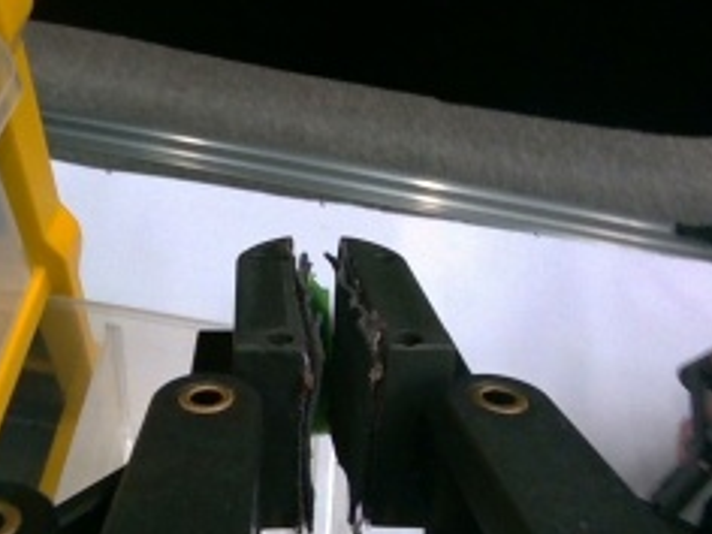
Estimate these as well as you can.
Depth-wise, how much farther is the spot at pixel 547,369 than the spot at pixel 137,336?
approximately 142mm
Of the spot at pixel 653,309 and the spot at pixel 568,34, which is a longer way from the camera?
the spot at pixel 568,34
Quick check: how far is the spot at pixel 653,309 from the spot at pixel 441,146?
approximately 1048mm
Estimate depth: the spot at pixel 381,167.
approximately 1339mm
Has the spot at pixel 441,146 got more than 600mm of space between it and the camera?
yes
Guess how far the spot at pixel 104,239 is from the lens.
approximately 340mm
How far are the spot at pixel 547,369 and the spot at pixel 137,336 from each other?
approximately 221mm
